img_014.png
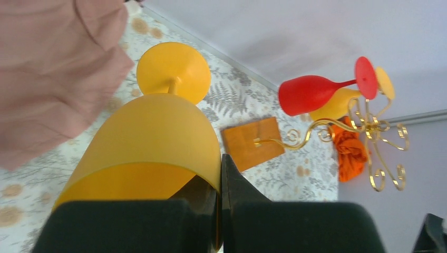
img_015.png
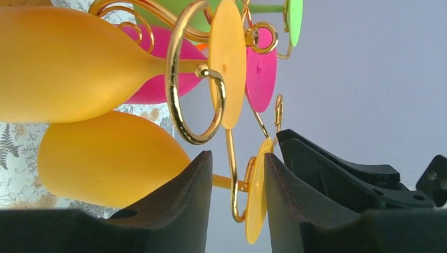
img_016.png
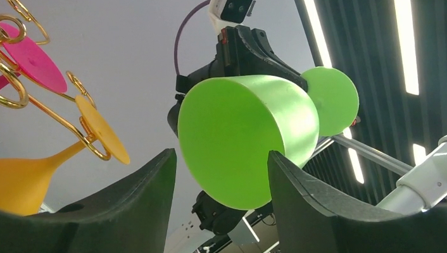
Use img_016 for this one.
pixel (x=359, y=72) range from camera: 277.7 cm
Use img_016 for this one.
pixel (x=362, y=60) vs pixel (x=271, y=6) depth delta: 176.0 cm
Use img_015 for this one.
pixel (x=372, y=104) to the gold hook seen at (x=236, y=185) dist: 55.3 cm
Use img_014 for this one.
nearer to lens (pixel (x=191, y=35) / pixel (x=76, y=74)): Pixel (x=76, y=74)
